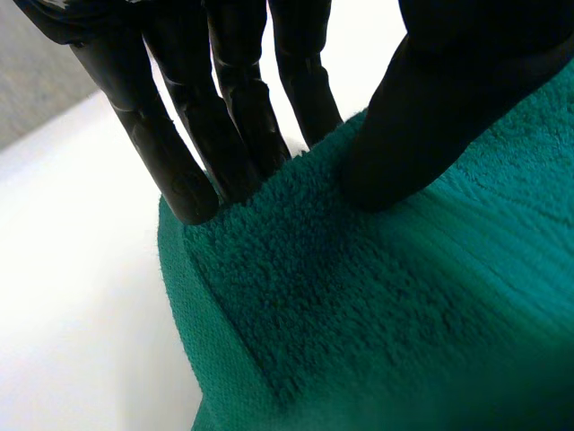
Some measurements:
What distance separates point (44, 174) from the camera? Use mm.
Approx. 351 millimetres
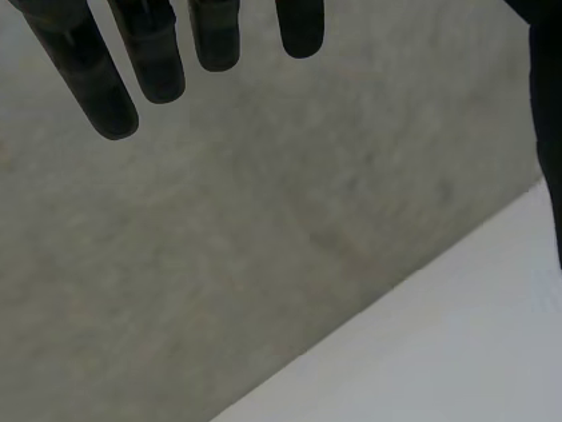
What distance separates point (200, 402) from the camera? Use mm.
Approx. 643 millimetres
